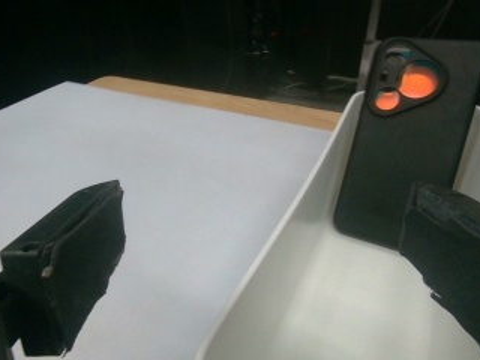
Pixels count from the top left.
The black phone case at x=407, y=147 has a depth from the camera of 247 mm.
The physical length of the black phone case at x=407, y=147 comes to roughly 162 mm.
